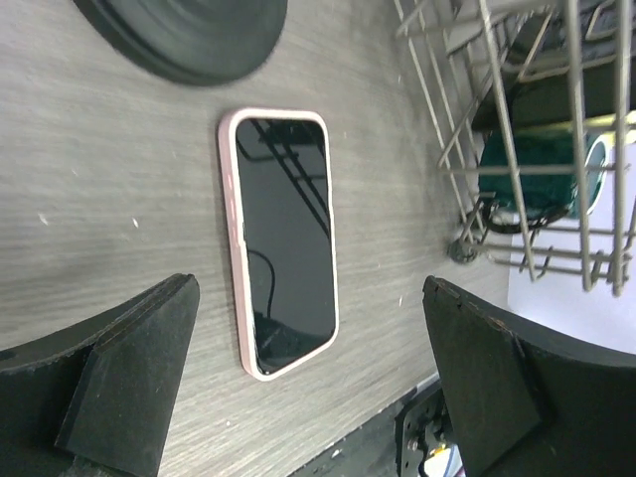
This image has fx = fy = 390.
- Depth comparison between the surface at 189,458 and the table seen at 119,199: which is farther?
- the surface at 189,458
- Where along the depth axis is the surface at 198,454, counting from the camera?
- 20.5 cm
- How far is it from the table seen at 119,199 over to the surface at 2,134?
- 4.4 cm
